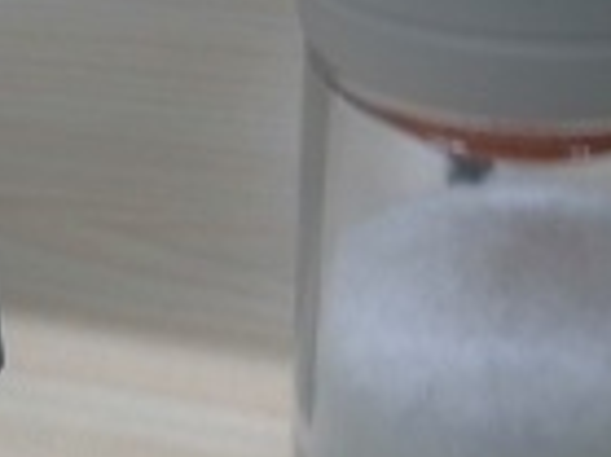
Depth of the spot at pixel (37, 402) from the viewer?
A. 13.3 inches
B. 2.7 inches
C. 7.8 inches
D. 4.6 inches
C.
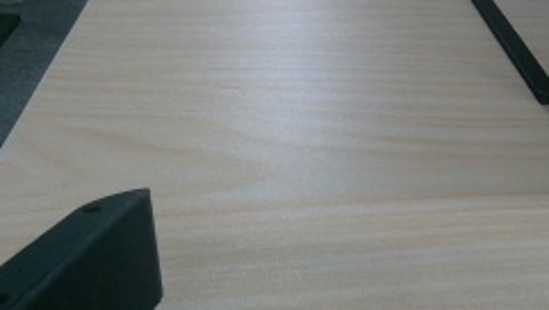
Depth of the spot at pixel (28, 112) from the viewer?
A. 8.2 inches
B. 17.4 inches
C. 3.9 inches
A.
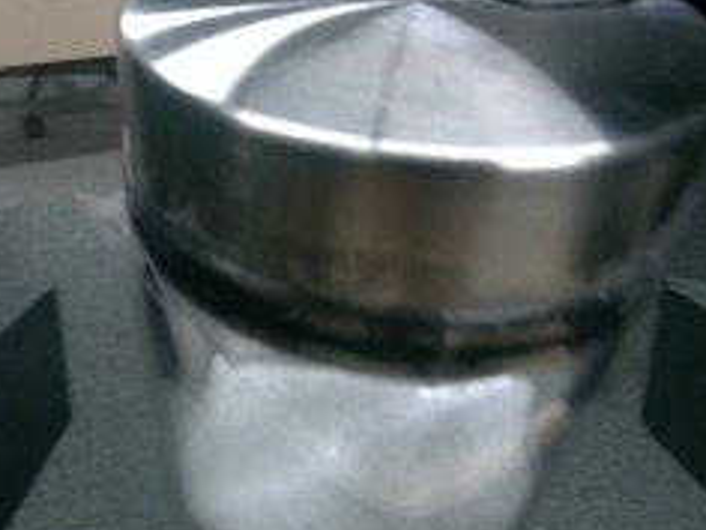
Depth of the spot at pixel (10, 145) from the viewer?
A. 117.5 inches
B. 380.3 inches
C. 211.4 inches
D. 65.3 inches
D.
